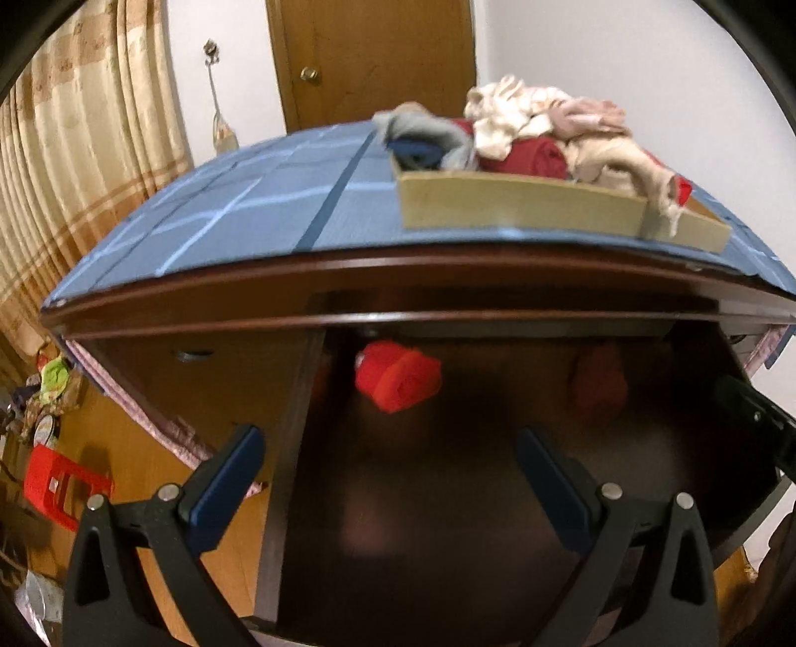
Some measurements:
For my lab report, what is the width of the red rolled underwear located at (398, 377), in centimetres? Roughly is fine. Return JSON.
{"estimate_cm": 7}
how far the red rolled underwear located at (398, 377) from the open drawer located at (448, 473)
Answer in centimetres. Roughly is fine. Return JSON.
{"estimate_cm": 8}
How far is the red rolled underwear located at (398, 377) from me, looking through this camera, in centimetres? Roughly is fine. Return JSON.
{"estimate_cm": 24}
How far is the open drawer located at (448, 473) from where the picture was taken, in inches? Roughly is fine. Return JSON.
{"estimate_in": 8}
